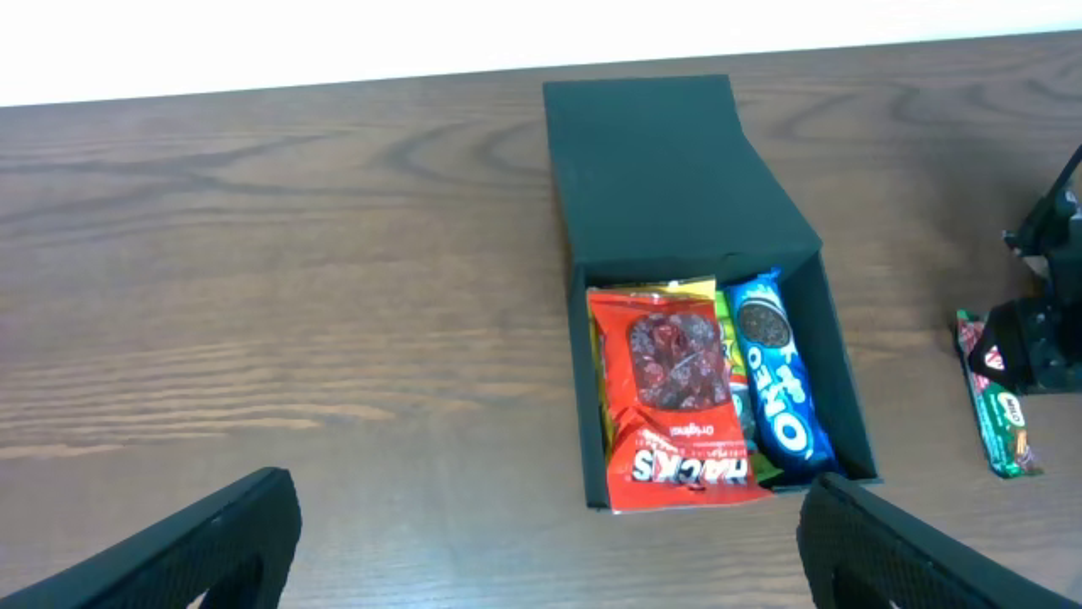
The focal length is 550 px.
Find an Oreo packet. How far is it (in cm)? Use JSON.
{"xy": [795, 442], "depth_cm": 42.3}
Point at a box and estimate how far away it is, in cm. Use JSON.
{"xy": [678, 208], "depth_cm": 46.3}
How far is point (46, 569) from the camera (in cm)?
41.2
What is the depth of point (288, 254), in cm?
50.4
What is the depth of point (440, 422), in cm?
45.9
